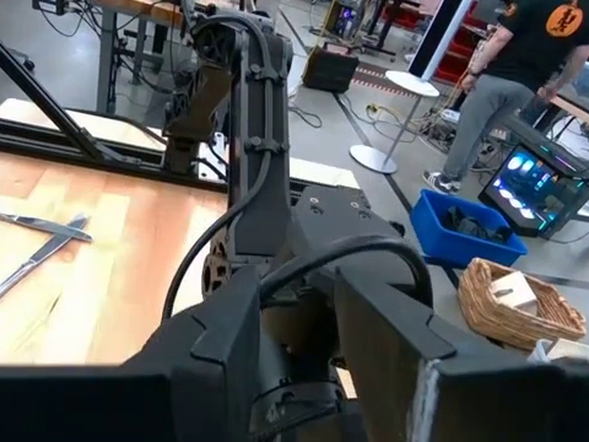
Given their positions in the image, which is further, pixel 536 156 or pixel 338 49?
pixel 338 49

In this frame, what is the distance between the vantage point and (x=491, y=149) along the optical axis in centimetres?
394.5

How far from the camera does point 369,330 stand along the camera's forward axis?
0.275 ft

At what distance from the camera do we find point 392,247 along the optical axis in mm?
171

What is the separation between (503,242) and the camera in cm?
249.2

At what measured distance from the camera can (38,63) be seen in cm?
258.5

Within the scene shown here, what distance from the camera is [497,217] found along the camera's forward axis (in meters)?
2.59

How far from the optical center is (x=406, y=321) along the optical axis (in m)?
0.07

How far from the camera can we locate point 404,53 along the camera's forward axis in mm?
5563

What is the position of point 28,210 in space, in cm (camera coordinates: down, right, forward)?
(-1.5, -37.5, 53.1)

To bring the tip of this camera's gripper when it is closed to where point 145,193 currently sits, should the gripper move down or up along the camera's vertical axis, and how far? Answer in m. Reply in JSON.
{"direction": "up", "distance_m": 0.064}

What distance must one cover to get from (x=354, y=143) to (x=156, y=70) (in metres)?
1.68

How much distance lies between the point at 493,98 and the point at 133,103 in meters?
2.27

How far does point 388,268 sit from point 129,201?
0.54 m

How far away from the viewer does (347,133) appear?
137.52 inches

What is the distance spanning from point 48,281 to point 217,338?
1.596 ft

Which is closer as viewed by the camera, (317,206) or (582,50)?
(317,206)

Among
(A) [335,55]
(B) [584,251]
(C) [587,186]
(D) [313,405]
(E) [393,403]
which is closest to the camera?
(E) [393,403]

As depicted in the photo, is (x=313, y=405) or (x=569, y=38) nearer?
(x=313, y=405)

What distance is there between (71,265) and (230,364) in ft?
1.66

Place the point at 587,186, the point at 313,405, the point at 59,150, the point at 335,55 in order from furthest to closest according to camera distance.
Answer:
1. the point at 335,55
2. the point at 587,186
3. the point at 59,150
4. the point at 313,405

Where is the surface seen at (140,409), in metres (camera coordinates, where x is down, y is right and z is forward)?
(0.016, -0.013, 0.034)

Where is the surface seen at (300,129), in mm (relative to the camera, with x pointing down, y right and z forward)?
(-741, 39, 3250)

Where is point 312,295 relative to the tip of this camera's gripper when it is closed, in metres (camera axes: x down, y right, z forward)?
(0.015, 0.007, 0.069)

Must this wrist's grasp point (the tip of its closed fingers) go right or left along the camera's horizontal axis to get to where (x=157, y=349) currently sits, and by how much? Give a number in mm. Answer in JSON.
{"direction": "left", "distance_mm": 23}

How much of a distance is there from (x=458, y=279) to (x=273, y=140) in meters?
2.21

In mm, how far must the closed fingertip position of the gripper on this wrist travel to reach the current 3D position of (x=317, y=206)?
95
